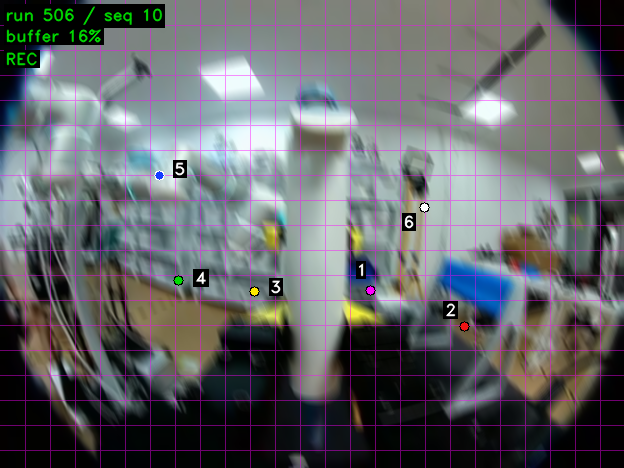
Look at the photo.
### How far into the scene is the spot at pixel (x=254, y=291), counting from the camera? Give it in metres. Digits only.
2.17

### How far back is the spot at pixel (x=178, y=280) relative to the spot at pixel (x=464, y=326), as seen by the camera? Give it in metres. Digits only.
0.58

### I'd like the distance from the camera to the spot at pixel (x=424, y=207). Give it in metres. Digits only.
2.46

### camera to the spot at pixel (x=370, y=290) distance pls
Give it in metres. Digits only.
2.38

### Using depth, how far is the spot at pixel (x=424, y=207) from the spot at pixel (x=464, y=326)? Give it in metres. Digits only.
1.65

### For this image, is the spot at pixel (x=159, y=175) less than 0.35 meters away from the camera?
no

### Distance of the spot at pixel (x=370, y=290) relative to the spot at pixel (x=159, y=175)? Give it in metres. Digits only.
2.40

